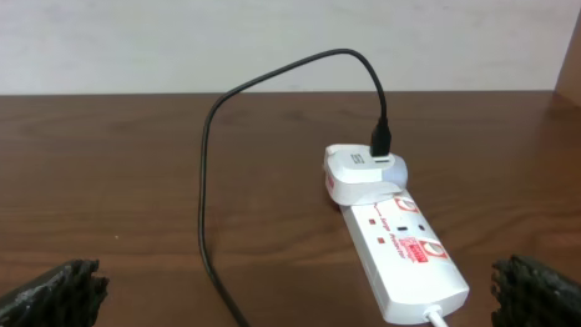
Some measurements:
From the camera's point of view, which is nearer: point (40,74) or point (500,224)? point (500,224)
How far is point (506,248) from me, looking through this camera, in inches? 13.6 in
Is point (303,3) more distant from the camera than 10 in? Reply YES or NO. YES
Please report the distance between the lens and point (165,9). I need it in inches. 21.2 in
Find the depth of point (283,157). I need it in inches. 17.8 in
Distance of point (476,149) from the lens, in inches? 18.9 in
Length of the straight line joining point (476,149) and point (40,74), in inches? 23.2 in
